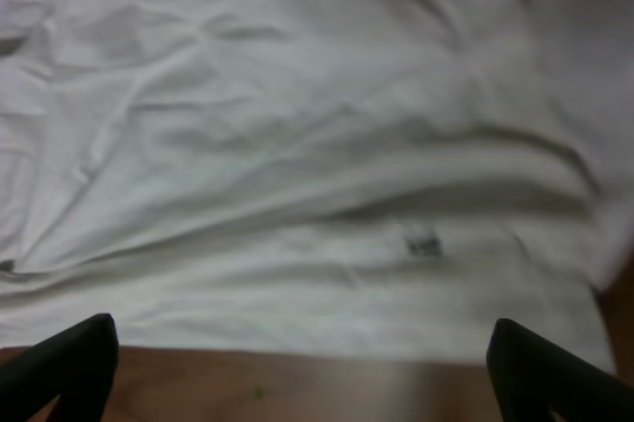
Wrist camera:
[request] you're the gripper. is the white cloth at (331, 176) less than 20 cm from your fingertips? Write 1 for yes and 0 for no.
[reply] 1
